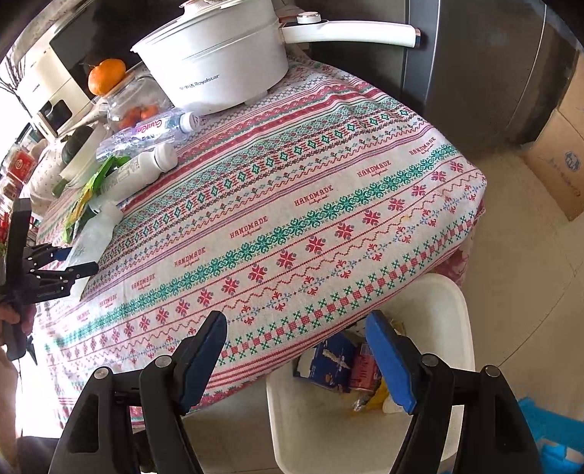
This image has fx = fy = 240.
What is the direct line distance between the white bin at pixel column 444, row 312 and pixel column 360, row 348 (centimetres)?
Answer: 18.4 cm
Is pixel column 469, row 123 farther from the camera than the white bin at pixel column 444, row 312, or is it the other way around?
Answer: pixel column 469, row 123
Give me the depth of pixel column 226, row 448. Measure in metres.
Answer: 0.367 m
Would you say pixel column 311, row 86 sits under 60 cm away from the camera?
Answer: yes
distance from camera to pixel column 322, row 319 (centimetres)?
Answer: 17.2 cm
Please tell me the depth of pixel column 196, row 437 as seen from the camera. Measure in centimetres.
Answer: 38.2 cm
